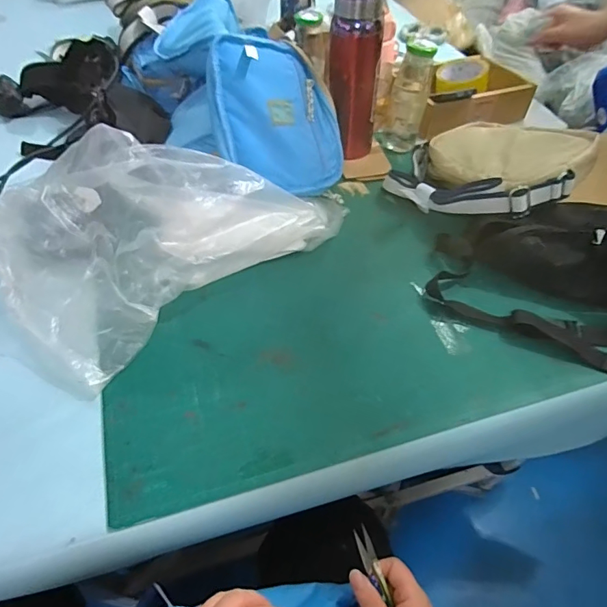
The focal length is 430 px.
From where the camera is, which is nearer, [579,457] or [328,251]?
[328,251]

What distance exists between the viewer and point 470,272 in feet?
2.002

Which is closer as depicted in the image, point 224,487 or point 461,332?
point 224,487

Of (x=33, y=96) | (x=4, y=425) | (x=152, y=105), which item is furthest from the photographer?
(x=33, y=96)

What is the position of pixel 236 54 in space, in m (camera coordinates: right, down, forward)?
(-0.091, -0.334, 0.624)

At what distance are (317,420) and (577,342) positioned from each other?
0.333 metres

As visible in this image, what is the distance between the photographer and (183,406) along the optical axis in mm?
459

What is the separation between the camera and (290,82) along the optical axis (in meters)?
0.646

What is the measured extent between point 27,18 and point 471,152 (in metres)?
1.217

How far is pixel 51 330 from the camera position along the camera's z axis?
0.493 meters

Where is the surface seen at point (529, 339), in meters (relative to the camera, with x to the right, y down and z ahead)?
(0.278, 0.047, 0.527)

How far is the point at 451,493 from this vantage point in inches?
43.04

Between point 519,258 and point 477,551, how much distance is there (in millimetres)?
857

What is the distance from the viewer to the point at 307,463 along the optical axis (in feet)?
1.371

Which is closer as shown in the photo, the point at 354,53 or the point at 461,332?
the point at 461,332

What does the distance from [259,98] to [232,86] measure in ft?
0.131

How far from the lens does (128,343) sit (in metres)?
0.490

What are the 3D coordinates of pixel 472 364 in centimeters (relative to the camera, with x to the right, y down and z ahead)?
(19.9, 7.4, 50.1)

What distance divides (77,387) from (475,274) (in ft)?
1.722

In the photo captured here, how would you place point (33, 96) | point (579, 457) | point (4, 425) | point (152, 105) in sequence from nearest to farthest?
1. point (4, 425)
2. point (152, 105)
3. point (33, 96)
4. point (579, 457)

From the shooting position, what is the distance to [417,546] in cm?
99.2

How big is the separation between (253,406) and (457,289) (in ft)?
1.030

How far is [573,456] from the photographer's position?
1.124 meters
